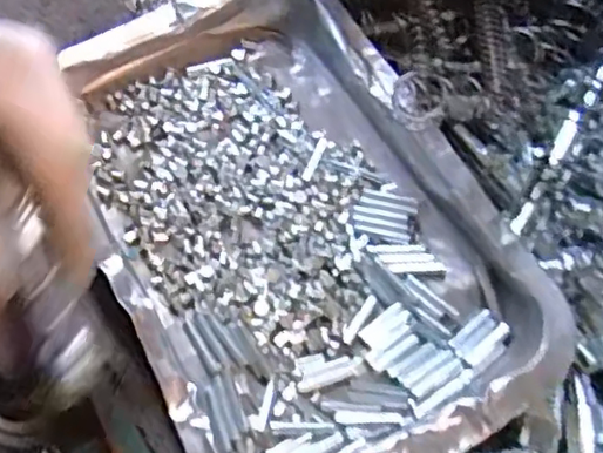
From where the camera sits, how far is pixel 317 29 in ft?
1.35

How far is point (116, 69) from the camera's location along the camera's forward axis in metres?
0.39

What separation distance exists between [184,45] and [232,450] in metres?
0.22

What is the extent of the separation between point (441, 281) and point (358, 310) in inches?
1.74

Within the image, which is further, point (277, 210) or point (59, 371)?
point (277, 210)

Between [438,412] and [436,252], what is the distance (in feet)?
0.26

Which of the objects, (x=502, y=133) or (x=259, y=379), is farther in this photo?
(x=502, y=133)

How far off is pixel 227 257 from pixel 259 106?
9.1 centimetres

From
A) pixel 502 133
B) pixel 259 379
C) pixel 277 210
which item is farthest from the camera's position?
pixel 502 133

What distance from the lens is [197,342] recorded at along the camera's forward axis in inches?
13.66

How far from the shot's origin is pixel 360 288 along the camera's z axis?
37.5cm

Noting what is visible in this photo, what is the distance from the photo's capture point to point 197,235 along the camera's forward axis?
369mm

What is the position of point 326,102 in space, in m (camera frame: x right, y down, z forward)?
(0.013, -0.070, 0.413)

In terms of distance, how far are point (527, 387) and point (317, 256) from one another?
0.351 feet

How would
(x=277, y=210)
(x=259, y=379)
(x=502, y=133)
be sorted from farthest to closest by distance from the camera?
(x=502, y=133), (x=277, y=210), (x=259, y=379)

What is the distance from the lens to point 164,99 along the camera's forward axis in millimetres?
393

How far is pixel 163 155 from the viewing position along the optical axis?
1.259 ft

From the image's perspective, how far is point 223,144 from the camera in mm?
392

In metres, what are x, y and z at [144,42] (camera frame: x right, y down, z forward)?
(-0.086, -0.101, 0.385)

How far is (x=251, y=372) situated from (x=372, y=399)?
0.06m

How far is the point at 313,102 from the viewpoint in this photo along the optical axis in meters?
0.41

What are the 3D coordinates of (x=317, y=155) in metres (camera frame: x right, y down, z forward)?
(0.007, -0.039, 0.398)
